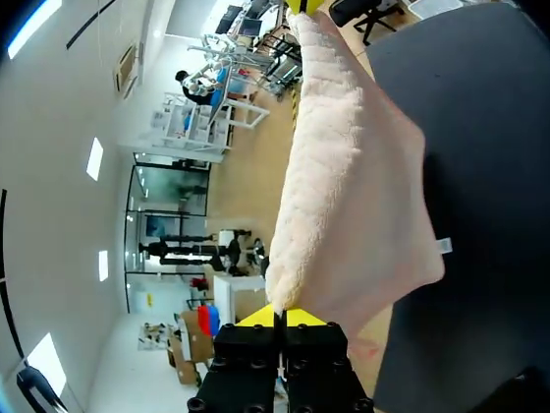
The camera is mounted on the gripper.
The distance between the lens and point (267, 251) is 92 in.
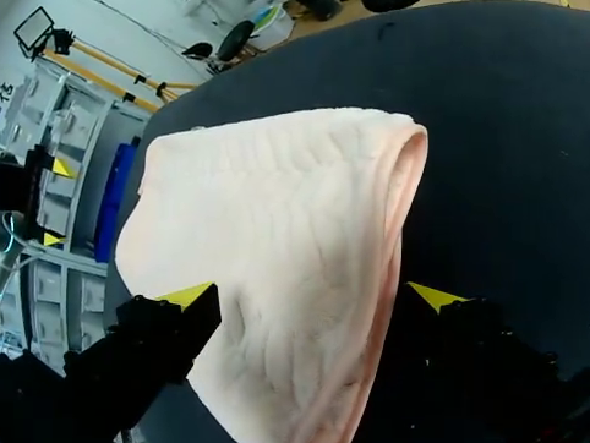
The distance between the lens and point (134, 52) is 60 in.
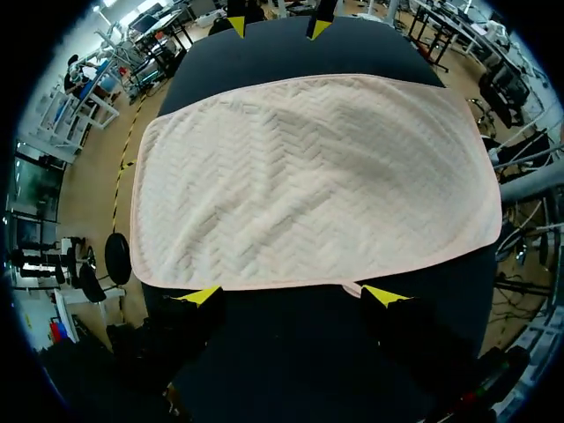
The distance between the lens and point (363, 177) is 9 in.
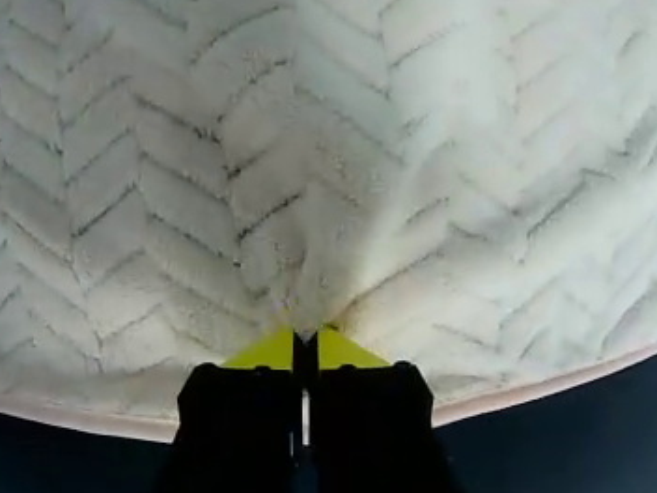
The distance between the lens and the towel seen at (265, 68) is 4 in.
